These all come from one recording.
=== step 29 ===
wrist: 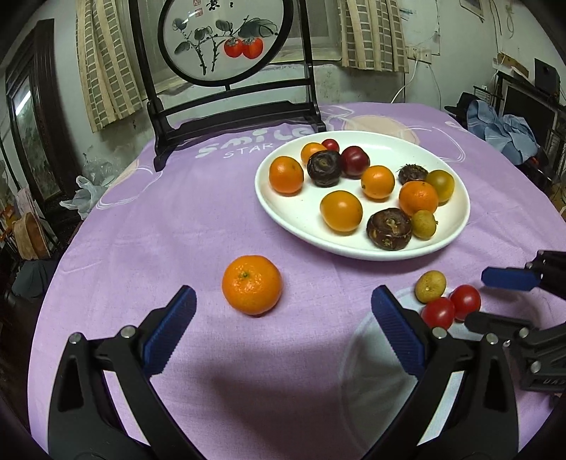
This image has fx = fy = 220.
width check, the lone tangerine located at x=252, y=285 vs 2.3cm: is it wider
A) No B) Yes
B
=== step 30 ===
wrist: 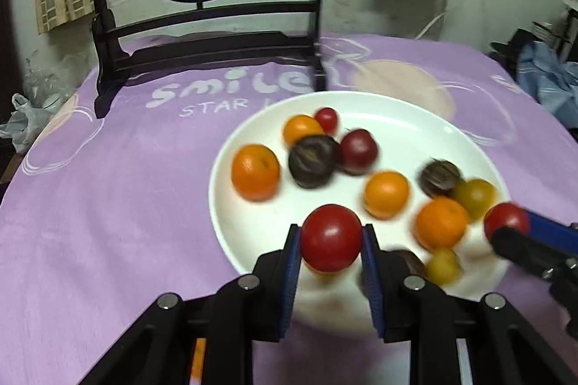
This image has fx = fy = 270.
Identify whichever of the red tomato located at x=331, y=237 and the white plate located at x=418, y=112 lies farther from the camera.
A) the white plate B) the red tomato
A
